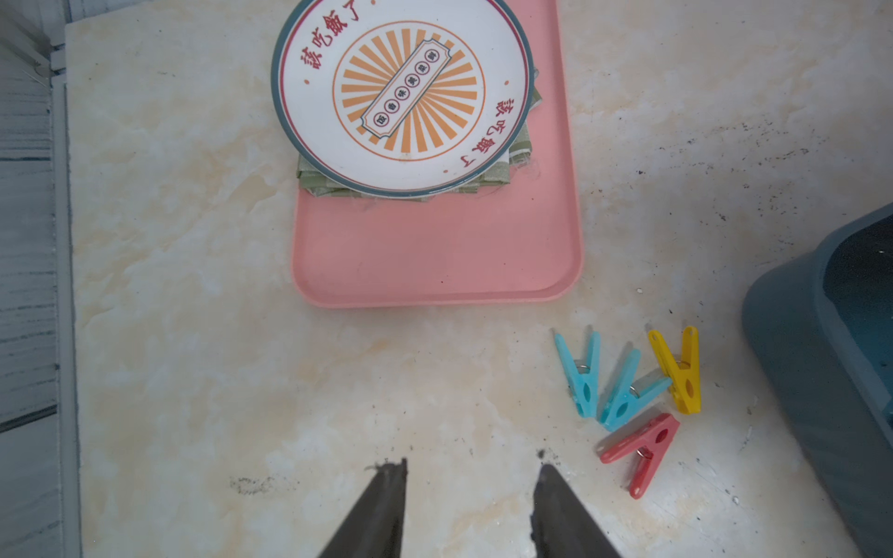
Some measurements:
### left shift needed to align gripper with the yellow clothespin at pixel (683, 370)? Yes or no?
no

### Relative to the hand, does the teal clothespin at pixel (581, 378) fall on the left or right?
It's right for the teal clothespin at pixel (581, 378).

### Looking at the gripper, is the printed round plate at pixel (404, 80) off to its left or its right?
Pretty sure it's left.

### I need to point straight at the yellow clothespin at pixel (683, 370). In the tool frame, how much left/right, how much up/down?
Go 15.2cm right and 4.9cm down.

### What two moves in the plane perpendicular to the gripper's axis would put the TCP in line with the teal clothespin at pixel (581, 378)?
Move the gripper 8.4cm right and 5.4cm down.

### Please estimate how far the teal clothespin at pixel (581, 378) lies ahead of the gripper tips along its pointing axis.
10.1cm.

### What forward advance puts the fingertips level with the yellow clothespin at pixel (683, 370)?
10.3cm.

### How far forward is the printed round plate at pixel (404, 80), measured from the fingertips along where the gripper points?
Approximately 23.9cm.

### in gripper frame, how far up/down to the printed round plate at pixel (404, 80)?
You'd move 11.8cm up.

